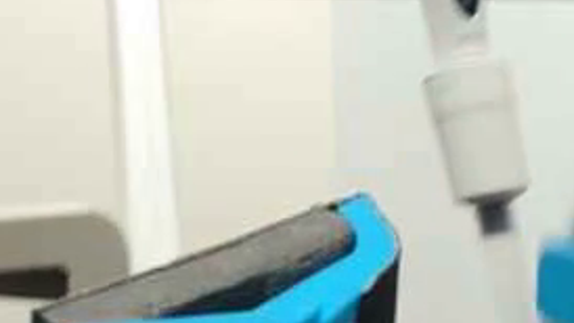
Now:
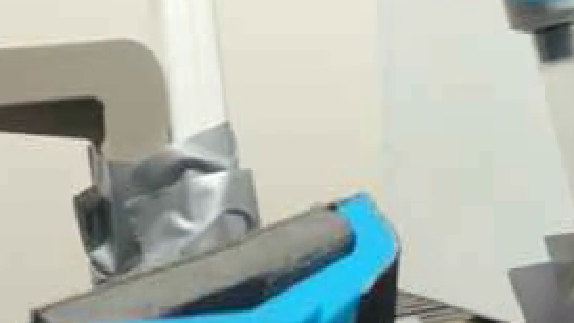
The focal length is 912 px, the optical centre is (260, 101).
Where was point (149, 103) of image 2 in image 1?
[112, 273]
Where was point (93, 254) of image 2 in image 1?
out of view
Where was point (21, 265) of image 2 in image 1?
out of view
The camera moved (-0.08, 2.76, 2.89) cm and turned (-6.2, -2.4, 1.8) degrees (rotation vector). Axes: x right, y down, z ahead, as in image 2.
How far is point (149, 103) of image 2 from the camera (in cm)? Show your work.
Same point in image 1: (112, 273)
Lens distortion: small
With the camera's turn undone = (112, 273) rotated by (6.2, 2.4, -1.8) degrees = (157, 176)
Disparity in y = 176 - 103 = 73 px
Pixels from centre = 176 - 101 = 75 px
Depth = (focal length * move down - pixels from centre * move ahead) / disparity = (912 * 2.76 - 75 * 2.89) / 73 = (2517.12 - 216.75) / 73 = 2300.37 / 73 = 31.5 cm
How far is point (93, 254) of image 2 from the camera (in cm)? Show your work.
Same point in image 1: out of view, so can't triangulate
Depth ≈ 32.4 cm
